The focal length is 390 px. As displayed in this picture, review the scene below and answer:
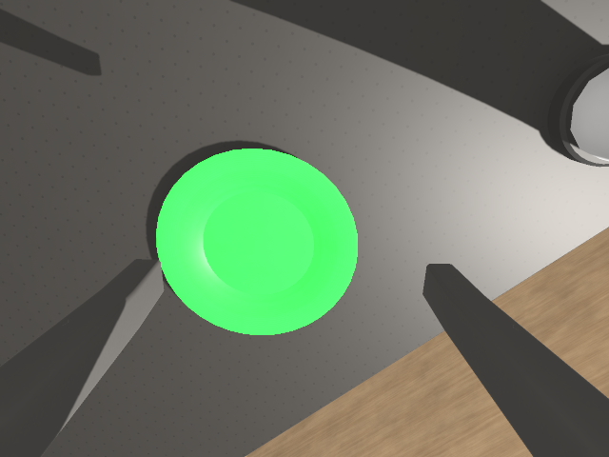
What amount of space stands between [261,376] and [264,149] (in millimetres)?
252

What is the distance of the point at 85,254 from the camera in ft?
1.265

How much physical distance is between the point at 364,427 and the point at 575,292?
0.487 metres

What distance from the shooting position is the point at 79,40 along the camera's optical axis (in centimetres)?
31.9

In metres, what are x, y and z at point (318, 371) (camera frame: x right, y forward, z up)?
(0.015, 0.431, -0.159)

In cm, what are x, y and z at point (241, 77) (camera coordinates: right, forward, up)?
(-5.3, 32.7, 12.7)

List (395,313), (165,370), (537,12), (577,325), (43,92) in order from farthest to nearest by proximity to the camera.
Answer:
1. (577,325)
2. (165,370)
3. (395,313)
4. (43,92)
5. (537,12)

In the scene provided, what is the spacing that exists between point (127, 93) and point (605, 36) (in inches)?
15.65

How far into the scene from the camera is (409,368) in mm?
853

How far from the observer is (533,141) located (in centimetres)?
34.2

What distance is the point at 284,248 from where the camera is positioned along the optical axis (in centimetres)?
37.6

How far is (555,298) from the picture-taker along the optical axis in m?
0.738

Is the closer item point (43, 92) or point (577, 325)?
point (43, 92)

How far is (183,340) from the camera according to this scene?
419mm

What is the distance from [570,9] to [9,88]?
46.7 cm

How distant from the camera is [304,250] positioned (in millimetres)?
377

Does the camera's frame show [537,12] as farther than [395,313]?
No
